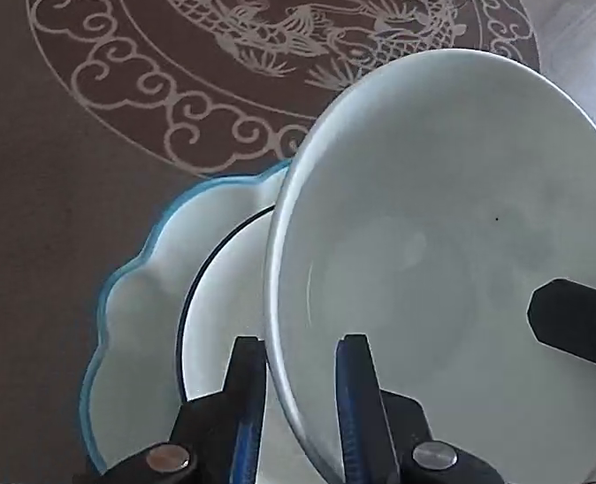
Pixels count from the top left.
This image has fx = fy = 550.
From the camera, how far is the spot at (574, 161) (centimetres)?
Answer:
13.2 cm
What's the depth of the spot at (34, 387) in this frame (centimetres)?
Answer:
20.1 cm
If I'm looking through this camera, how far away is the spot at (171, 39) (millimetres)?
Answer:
278 mm
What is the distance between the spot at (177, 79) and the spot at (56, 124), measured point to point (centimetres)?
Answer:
6.8 cm
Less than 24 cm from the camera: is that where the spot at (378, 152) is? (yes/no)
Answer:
yes
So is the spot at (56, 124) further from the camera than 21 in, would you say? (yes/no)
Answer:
no
